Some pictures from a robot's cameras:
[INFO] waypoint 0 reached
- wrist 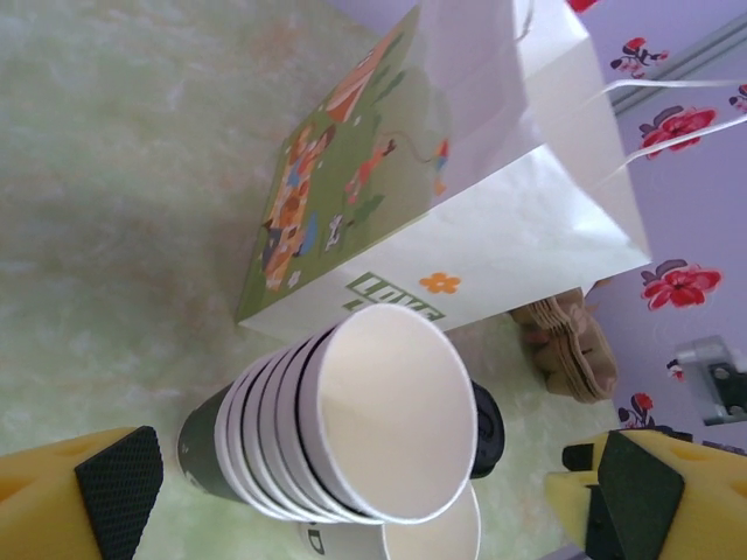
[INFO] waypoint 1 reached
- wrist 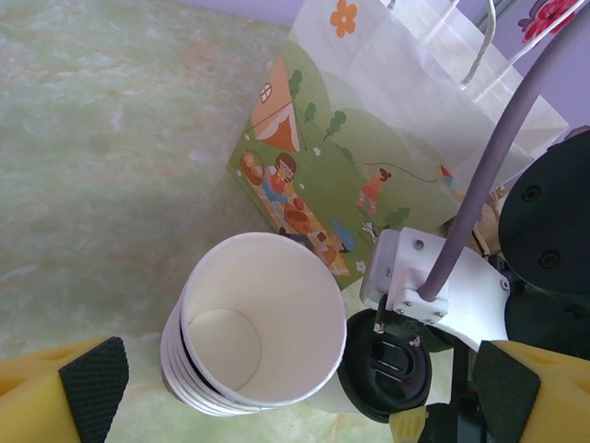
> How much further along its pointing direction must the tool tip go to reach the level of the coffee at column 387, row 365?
12.3 centimetres
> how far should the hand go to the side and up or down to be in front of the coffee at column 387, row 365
6.9 centimetres to the right; 16.2 centimetres down
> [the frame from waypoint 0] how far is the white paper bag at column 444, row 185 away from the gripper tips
15.4 centimetres
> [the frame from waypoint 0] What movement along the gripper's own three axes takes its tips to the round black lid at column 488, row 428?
9.8 centimetres to the right; 24.5 centimetres down; 22.7 centimetres forward
